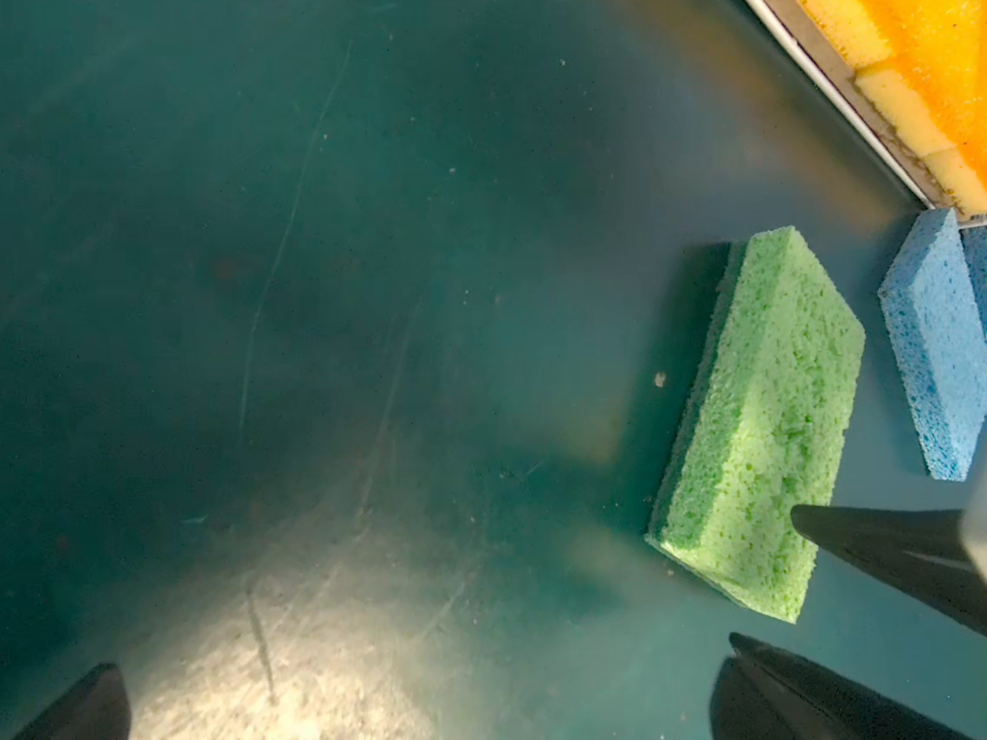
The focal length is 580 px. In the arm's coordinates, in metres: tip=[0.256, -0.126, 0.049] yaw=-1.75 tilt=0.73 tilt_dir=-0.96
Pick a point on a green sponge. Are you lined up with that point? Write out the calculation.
Green sponge: pixel (768, 413)
Spot straight below the gripper: (314, 604)
Error right in the image ≈ 0.149 m
Error up in the image ≈ 0.035 m
Image right, in the arm's axes = (cos(yaw), sin(yaw)) = (cos(-1.75), sin(-1.75)) = (-0.178, -0.984)
Image up, in the arm's axes = (-sin(yaw), cos(yaw)) = (0.984, -0.178)
Move = error right × image right + error up × image up = 0.149 × (-0.178, -0.984) + 0.035 × (0.984, -0.178) = (0.008, -0.153) m
Goal = tip + move = (0.256, -0.126) + (0.008, -0.153) = (0.264, -0.279) m
Distance to move = √(0.008² + (-0.153)²) = 0.153 m
Lined up (within 0.02 m)? 0.153 ≥ 0.02, so no
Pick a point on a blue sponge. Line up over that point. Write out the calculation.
Blue sponge: pixel (929, 305)
Spot straight below the gripper: (314, 604)
Error right in the image ≈ 0.316 m
Error up in the image ≈ 0.079 m
Image right, in the arm's axes = (cos(yaw), sin(yaw)) = (cos(-1.75), sin(-1.75)) = (-0.178, -0.984)
Image up, in the arm's axes = (-sin(yaw), cos(yaw)) = (0.984, -0.178)
Move = error right × image right + error up × image up = 0.316 × (-0.178, -0.984) + 0.079 × (0.984, -0.178) = (0.021, -0.325) m
Goal = tip + move = (0.256, -0.126) + (0.021, -0.325) = (0.277, -0.451) m
Distance to move = √(0.021² + (-0.325)²) = 0.326 m
Lined up before moving (within 0.02 m)? 0.326 ≥ 0.02, so no
